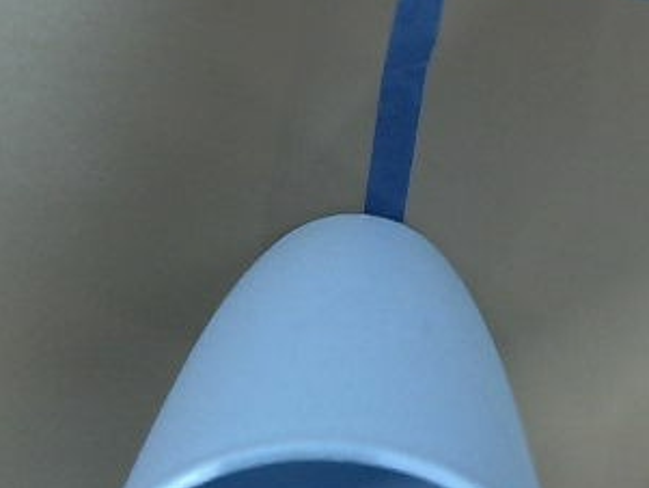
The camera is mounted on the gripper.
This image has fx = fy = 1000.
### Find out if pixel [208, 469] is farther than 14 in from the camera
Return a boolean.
false

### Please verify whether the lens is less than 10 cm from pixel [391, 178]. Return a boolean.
false

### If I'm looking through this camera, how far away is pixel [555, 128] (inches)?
9.0 in

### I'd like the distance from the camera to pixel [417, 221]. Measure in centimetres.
24.1 cm

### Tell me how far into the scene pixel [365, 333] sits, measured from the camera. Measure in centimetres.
18.2 cm

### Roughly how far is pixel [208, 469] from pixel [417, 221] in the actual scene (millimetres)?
106 mm

